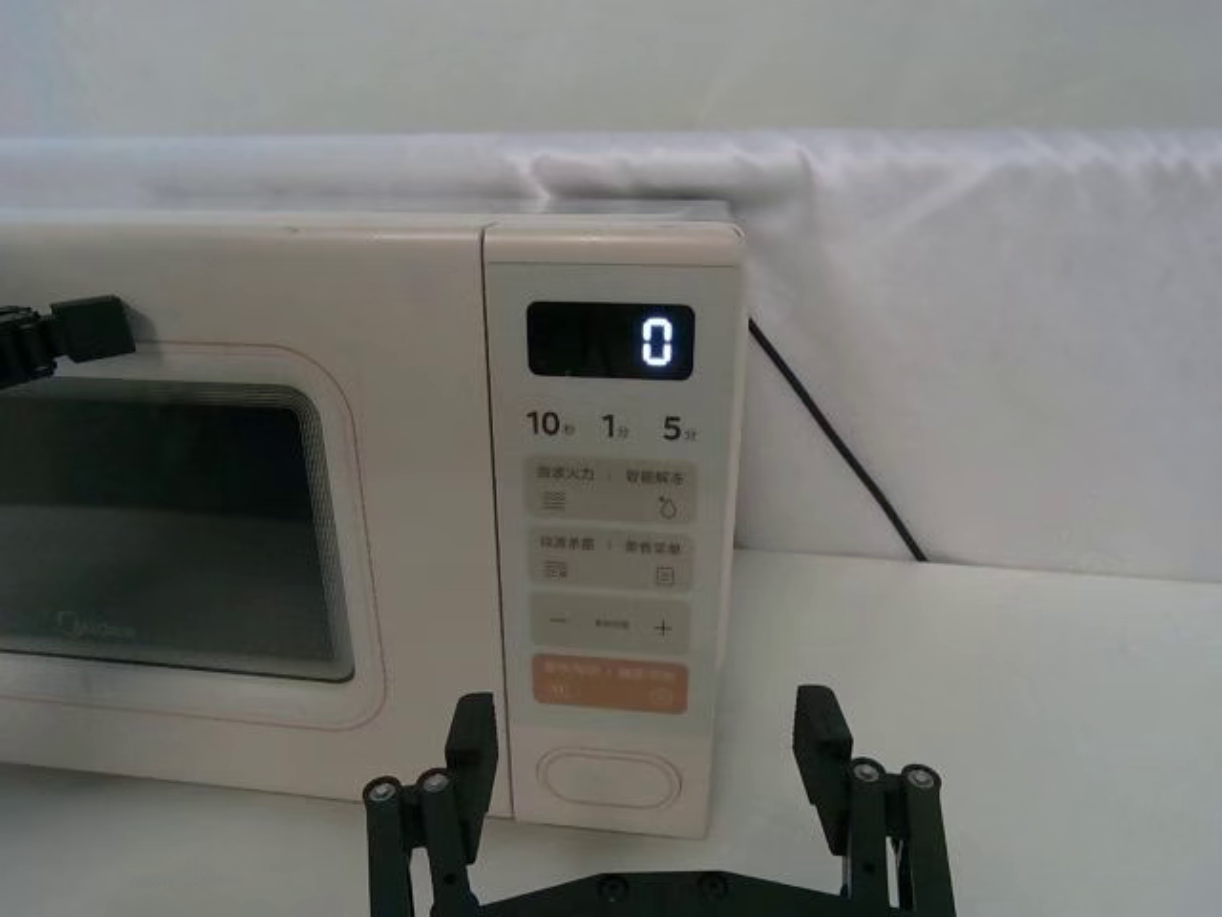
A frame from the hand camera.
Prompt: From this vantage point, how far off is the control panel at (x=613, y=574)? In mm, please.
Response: Roughly 259 millimetres.

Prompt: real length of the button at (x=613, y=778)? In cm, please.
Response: It's about 5.6 centimetres long.

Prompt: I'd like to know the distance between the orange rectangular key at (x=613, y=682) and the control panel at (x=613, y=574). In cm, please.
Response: Estimated: 4.5 centimetres.

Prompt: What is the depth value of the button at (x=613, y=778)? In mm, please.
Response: The camera is 292 millimetres from the button at (x=613, y=778).

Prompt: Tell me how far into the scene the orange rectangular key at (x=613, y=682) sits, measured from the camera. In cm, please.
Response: Close to 27.6 centimetres.

